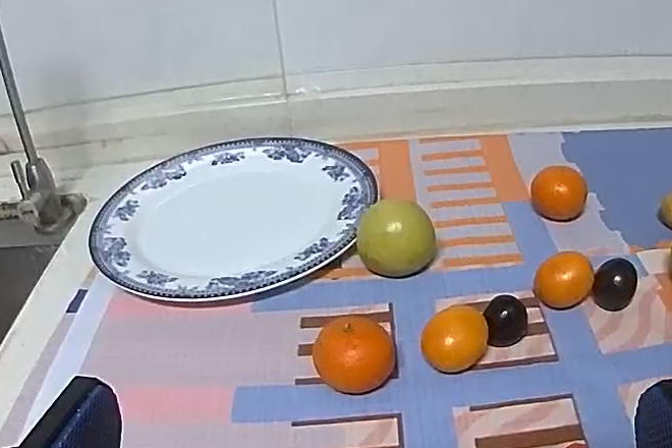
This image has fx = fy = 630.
<question>Would a person carrying the green apple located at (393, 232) over to the plate located at (240, 218) have to move it toward the right or the left side of the photo? Format: JSON</question>
<answer>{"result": "left"}</answer>
<question>Assess: is the green apple too wide for a finger spread of 100 millimetres? Format: JSON</question>
<answer>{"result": false}</answer>
